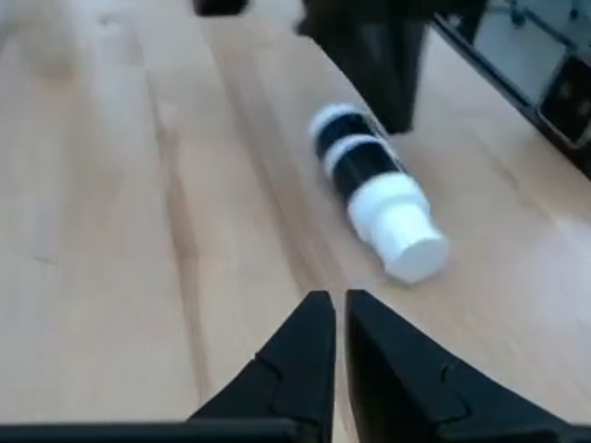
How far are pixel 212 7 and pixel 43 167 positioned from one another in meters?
0.121

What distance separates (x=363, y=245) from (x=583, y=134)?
14.6 centimetres

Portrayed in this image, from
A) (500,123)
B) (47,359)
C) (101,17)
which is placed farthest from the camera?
(101,17)

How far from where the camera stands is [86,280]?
0.228 meters

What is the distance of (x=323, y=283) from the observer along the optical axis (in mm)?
240

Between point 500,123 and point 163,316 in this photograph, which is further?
point 500,123

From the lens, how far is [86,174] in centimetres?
27.7

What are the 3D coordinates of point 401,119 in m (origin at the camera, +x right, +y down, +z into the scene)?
(0.055, -0.053, 0.281)

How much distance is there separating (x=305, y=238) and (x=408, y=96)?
92 mm

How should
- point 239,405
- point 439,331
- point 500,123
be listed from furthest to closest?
1. point 500,123
2. point 439,331
3. point 239,405

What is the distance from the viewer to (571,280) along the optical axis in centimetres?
25.7

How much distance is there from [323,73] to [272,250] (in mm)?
179

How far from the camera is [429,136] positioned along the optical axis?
33.4cm

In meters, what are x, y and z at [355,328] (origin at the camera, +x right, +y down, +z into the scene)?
(0.010, 0.018, 0.092)

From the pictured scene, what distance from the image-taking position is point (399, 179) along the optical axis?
24.2cm

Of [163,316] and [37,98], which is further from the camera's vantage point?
[37,98]

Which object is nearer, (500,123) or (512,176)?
(512,176)

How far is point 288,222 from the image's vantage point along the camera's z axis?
0.267 metres

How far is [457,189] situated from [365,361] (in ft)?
0.753

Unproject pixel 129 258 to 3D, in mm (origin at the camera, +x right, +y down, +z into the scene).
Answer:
(-74, 17, 239)

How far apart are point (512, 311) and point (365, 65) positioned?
13.9 centimetres

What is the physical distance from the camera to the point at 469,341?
22.6 centimetres

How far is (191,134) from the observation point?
312 mm
